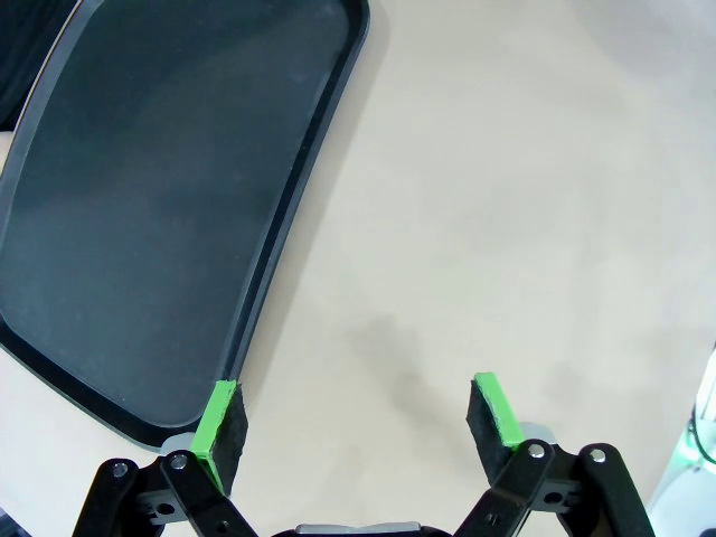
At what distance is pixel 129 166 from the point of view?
23.5cm

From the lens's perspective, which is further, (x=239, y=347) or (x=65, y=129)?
(x=65, y=129)

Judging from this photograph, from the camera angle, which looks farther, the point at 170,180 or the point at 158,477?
the point at 170,180

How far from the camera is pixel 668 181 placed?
21.0 centimetres

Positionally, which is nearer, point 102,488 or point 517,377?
point 102,488

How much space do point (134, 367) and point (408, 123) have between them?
0.230 metres

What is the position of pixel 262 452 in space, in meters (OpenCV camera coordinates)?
(-0.058, 0.109, 0.229)

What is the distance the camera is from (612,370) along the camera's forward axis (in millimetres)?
213

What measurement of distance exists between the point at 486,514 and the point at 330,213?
184 millimetres

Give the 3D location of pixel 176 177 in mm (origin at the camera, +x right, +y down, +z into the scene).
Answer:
(-113, -62, 232)

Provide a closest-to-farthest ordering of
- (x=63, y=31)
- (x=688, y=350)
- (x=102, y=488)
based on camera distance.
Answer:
1. (x=102, y=488)
2. (x=688, y=350)
3. (x=63, y=31)

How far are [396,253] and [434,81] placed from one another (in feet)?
0.355

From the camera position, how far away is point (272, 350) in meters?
0.229

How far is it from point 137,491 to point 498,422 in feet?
0.329

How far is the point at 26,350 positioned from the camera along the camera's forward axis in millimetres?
237

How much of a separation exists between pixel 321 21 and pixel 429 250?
16.3 centimetres

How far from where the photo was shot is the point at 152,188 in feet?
0.765

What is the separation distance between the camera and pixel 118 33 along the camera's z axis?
0.784ft

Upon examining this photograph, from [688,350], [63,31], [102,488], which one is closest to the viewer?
[102,488]

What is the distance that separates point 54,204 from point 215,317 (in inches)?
6.45

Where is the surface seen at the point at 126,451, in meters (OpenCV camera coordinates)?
(-0.164, 0.125, 0.237)

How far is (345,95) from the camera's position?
0.746 ft

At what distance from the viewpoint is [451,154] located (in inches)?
8.74
